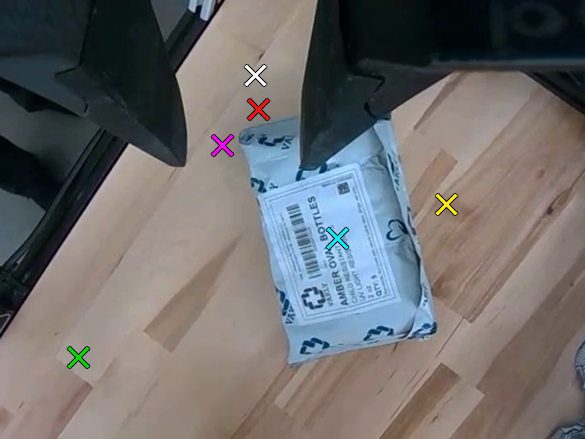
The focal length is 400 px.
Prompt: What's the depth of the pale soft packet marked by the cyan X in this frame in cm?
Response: 28.1 centimetres

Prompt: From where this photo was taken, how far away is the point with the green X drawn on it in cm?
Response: 34.0 centimetres

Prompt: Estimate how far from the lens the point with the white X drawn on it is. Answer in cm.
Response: 32.1 centimetres

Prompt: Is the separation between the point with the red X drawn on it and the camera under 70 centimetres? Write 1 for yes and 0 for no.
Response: 1

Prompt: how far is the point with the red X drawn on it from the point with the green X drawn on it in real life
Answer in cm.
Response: 26.8 centimetres

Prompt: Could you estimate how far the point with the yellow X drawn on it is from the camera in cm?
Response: 32.0 centimetres

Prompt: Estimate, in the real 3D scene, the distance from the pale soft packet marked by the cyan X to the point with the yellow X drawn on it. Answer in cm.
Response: 10.2 centimetres

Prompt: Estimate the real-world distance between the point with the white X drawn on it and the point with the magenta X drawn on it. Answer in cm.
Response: 6.3 centimetres

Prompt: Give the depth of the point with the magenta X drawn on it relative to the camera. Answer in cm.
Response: 32.5 centimetres

